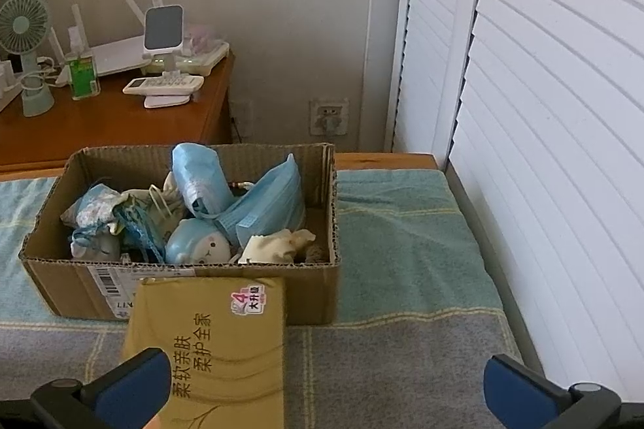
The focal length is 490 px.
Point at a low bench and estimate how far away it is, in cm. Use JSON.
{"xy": [397, 356], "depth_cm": 31.9}
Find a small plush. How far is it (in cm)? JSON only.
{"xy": [199, 245], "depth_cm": 33.9}
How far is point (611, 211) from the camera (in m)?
0.246
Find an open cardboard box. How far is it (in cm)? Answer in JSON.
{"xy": [311, 294], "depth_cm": 31.6}
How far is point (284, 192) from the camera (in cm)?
36.8
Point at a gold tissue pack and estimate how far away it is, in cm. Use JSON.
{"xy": [215, 370], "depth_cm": 24.5}
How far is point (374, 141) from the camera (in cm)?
108.5
